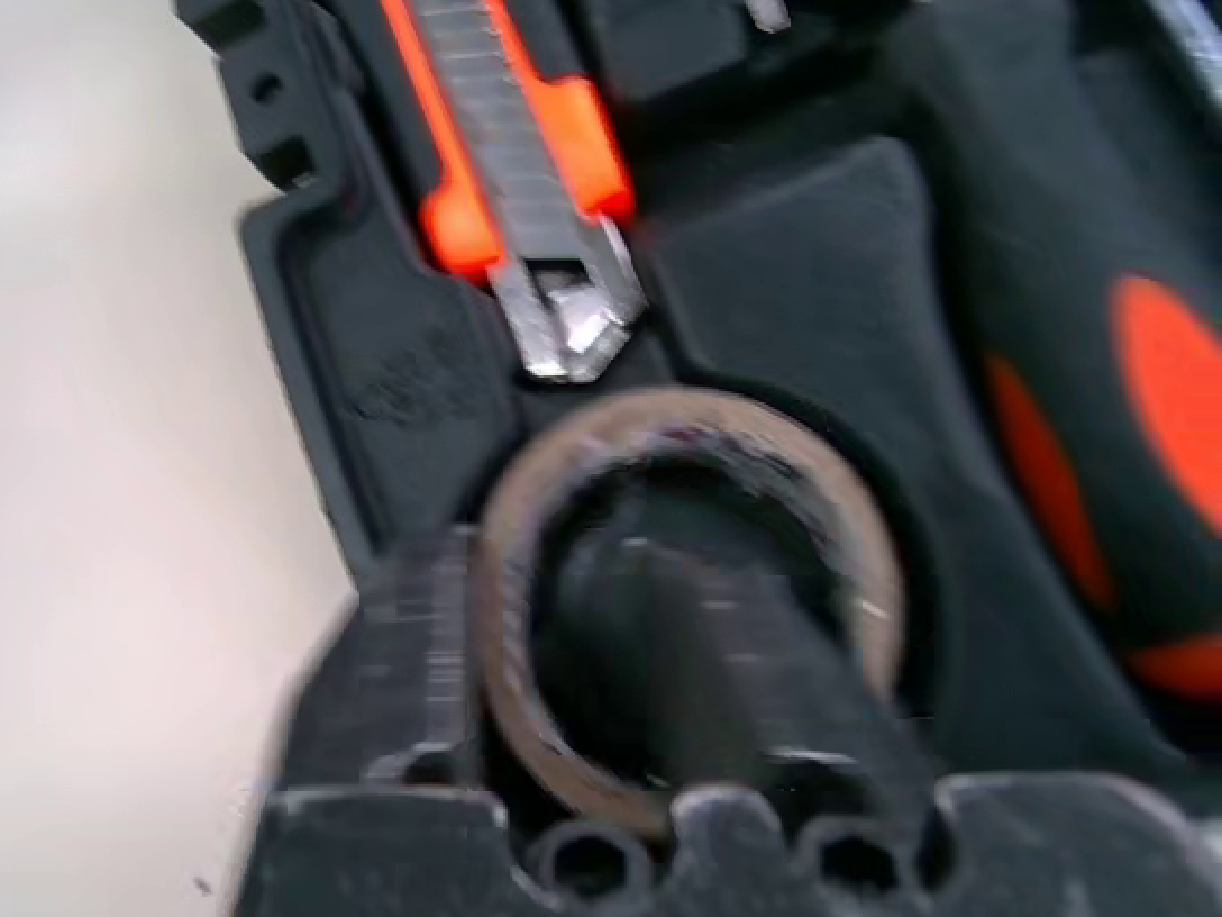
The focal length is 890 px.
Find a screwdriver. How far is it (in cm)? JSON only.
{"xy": [526, 207], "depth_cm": 11.8}
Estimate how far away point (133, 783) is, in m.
0.14
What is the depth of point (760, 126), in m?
0.12
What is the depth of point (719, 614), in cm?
8.2
